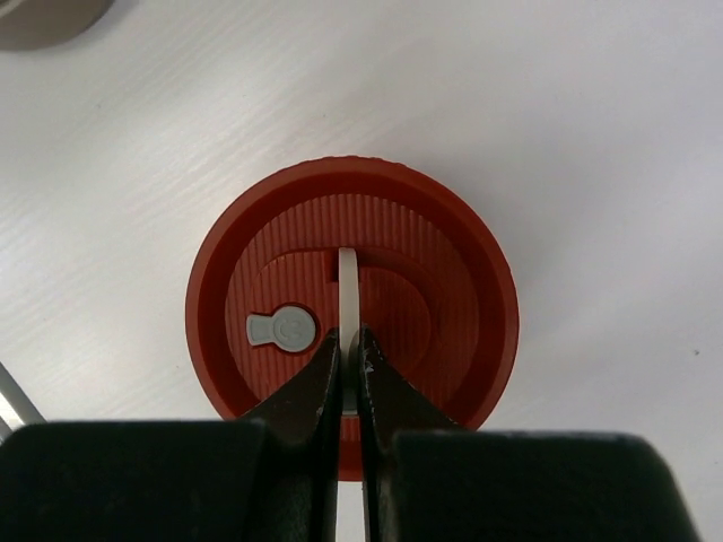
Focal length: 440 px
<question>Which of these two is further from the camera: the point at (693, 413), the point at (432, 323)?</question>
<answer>The point at (693, 413) is the more distant one.</answer>
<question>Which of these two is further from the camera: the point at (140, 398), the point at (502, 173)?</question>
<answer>The point at (140, 398) is the more distant one.</answer>
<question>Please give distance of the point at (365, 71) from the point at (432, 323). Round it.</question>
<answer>~5 inches</answer>
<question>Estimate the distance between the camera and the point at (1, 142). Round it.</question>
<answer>8 inches.</answer>
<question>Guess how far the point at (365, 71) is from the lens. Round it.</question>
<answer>Around 8 inches.</answer>
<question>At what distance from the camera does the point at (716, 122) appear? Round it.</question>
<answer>Looks like 7 inches.</answer>
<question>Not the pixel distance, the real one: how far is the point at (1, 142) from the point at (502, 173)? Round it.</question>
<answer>Approximately 9 inches.</answer>
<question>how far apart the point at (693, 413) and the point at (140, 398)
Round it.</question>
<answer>That's roughly 11 inches.</answer>
